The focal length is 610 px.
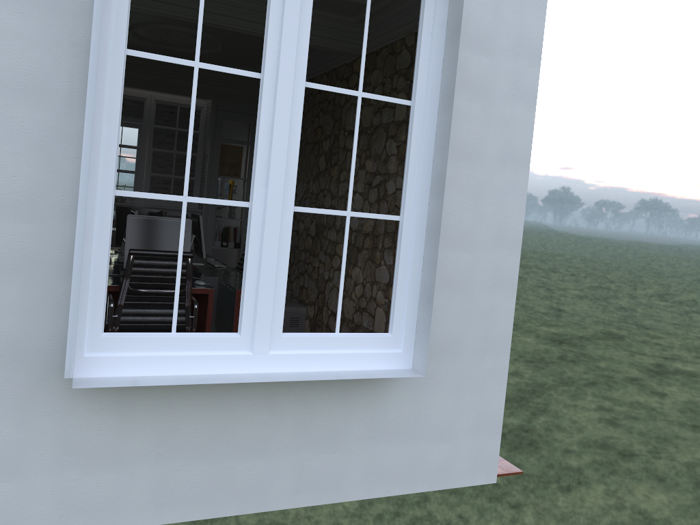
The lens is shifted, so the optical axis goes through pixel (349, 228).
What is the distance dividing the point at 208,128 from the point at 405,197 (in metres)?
5.73

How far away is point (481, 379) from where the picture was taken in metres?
3.28

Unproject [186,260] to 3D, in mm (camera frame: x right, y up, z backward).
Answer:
(-1115, -220, -4140)

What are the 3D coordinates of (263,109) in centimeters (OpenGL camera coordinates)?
(-37, 51, -256)

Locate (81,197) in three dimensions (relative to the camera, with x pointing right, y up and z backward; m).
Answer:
(-1.01, 0.12, -2.28)

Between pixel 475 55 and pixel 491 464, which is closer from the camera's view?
pixel 475 55

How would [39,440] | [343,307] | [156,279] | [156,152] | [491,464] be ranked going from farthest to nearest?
[156,152] > [343,307] > [156,279] > [491,464] > [39,440]

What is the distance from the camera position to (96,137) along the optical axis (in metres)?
2.29

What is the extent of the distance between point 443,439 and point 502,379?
0.47 m

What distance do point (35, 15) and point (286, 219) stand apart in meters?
1.25

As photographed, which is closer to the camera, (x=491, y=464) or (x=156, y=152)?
(x=491, y=464)

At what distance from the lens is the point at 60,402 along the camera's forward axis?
7.96 feet

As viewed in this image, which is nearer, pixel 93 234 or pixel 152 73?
pixel 93 234

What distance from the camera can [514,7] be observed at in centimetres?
319

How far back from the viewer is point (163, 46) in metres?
6.63

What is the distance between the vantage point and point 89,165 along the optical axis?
7.16 feet

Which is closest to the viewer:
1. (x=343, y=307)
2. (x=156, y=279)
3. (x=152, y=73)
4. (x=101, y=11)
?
(x=101, y=11)

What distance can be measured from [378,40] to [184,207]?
3.04 metres

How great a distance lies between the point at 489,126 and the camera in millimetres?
3177

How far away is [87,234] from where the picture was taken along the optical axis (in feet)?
7.54

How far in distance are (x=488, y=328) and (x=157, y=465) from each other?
1.78 meters

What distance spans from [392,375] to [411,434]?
53 cm

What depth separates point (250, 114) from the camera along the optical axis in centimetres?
821
